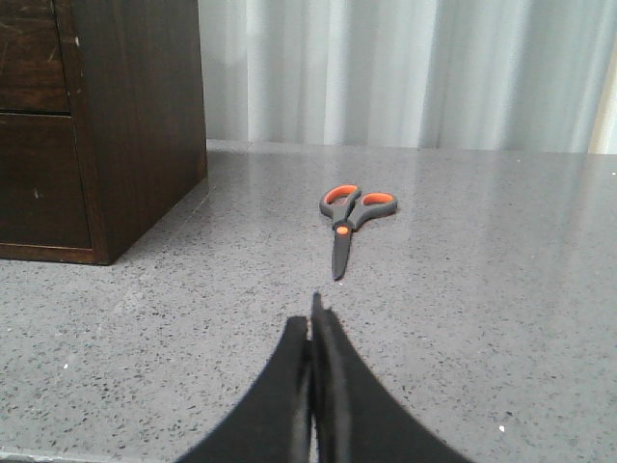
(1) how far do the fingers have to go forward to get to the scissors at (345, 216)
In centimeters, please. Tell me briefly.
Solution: Something like 32.8 centimeters.
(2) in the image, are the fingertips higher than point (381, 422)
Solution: Yes.
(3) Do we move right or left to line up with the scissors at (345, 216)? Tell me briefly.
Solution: I'd say right.
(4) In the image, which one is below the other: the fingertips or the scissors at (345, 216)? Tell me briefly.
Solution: In the image, the fingertips are below the scissors at (345, 216).
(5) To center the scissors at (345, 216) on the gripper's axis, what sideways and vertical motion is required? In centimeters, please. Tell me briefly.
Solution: Move the gripper 3.3 centimeters right and 8.5 centimeters down.
